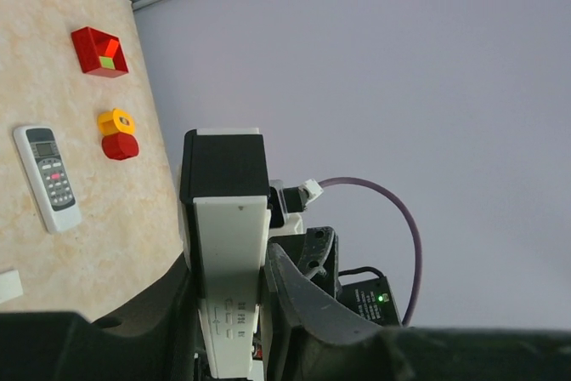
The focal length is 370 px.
- Would you be wrong to say the remote control is in neither the centre nor the right of the picture?
- No.
- Pulling the red block at column 92, row 40 to centre it in the picture: is the leading edge its right or left side?
- Right.
